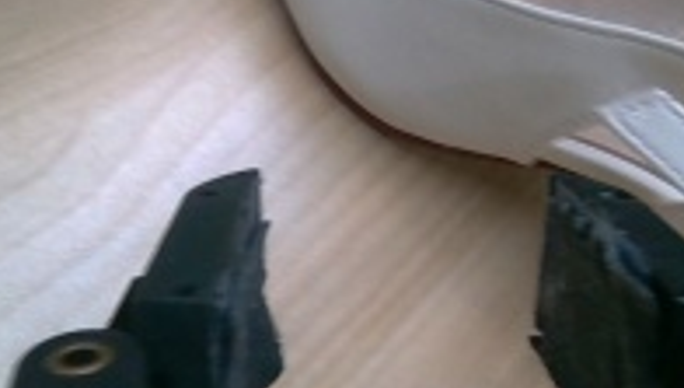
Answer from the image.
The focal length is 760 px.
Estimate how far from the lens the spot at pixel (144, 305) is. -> 7.5 cm
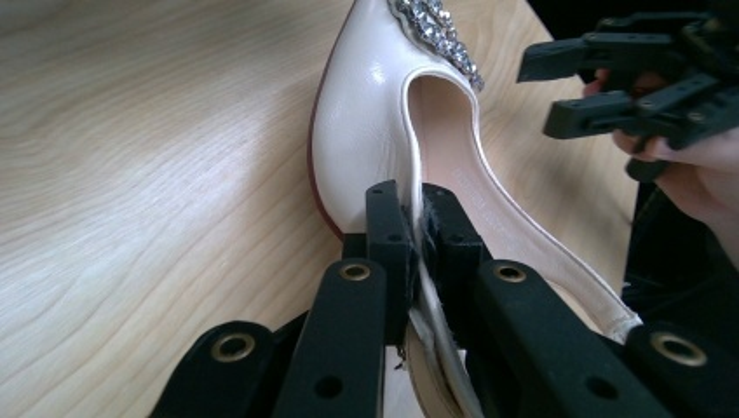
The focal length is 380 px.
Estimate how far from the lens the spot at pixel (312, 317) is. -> 6.2 cm
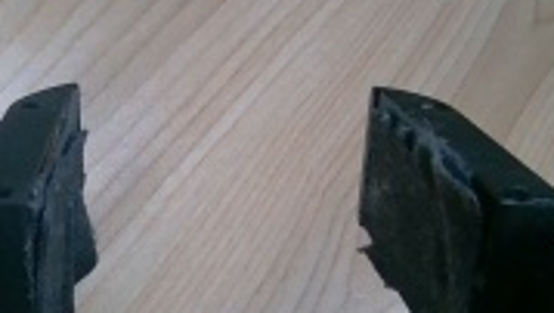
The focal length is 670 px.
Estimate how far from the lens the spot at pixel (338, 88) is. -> 18.5 cm
